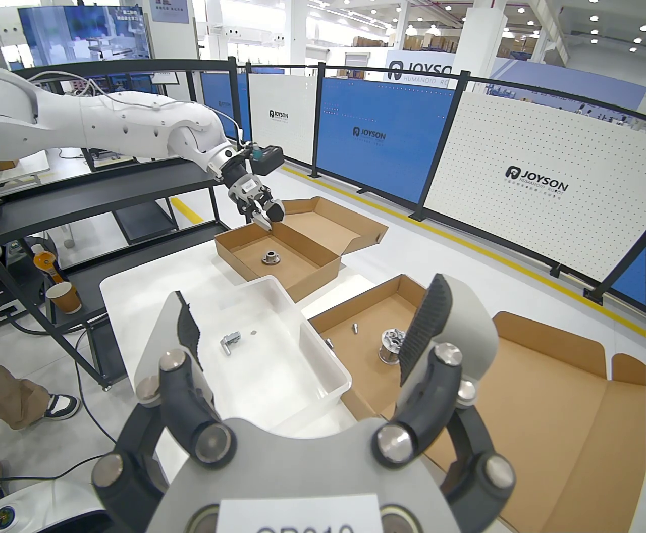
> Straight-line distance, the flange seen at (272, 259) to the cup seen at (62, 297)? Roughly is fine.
About 0.67 m
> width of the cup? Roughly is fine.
About 0.11 m
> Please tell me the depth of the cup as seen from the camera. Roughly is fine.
About 0.72 m
